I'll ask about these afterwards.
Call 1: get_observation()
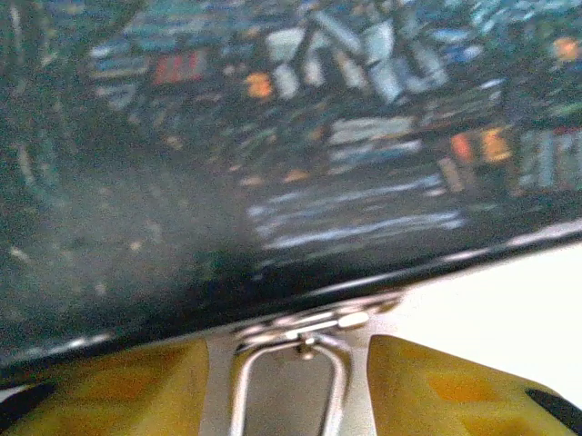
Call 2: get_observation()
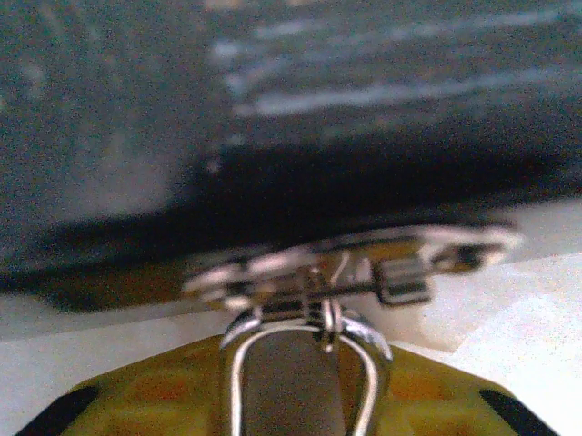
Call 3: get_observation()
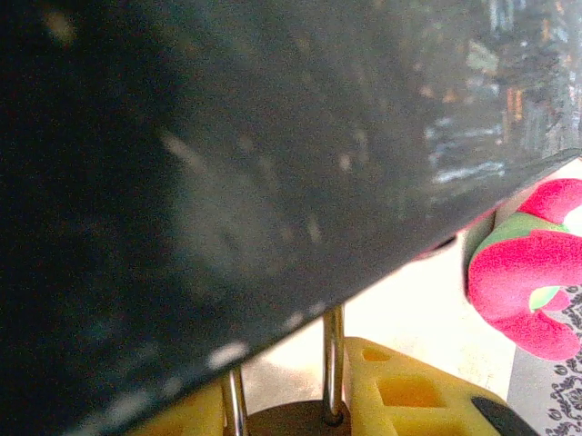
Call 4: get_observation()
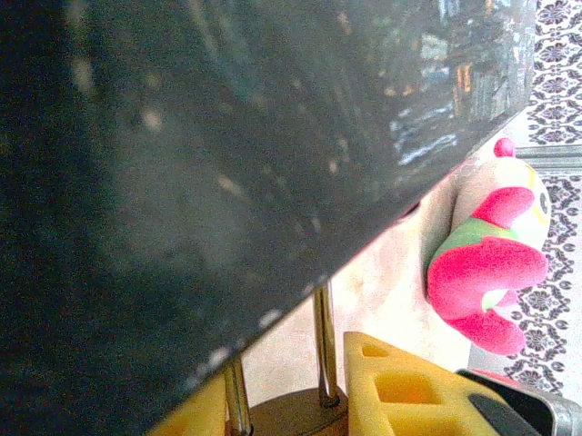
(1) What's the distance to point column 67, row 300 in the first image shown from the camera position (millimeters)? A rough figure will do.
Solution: 35 millimeters
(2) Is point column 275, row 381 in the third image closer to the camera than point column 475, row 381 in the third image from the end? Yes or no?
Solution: No
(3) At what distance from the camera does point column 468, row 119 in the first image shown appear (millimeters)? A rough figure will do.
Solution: 48 millimeters
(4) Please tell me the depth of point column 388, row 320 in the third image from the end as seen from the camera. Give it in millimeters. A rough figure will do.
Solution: 98 millimeters
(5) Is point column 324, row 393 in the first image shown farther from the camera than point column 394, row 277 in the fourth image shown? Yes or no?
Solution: No
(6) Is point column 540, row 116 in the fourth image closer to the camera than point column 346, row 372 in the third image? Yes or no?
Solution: No
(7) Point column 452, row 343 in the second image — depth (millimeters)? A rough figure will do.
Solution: 97 millimeters
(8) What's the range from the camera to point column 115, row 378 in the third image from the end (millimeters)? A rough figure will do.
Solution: 67 millimeters
